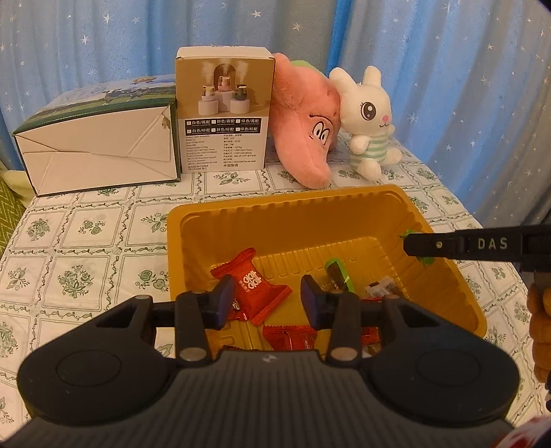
Work out how far the green-ended packet near x=339, y=276 is from the yellow tray near x=241, y=220. Answer in cm. Reply in plain English.
Roughly 10.7 centimeters in a straight line.
What's the z-distance of the red snack packet near x=257, y=286 from the camera in cm? Reply in plain English.
Estimated at 22.7 centimeters.
What's the depth to the yellow tray near x=241, y=220 in cm? Reply in plain English.
Somewhere near 24.7 centimeters.
Please tell me the depth of the spot at x=185, y=237 as seen from the camera. Answer in cm. Reply in plain English.
The camera is 22.1 centimeters from the spot at x=185, y=237.
Is the spot at x=91, y=76 less than 20 centimeters from the camera? Return a boolean.
false
What is the range offset of the spot at x=374, y=224 behind the green-ended packet near x=339, y=276 in cm? Reply in plain English.
7.7 centimeters farther.
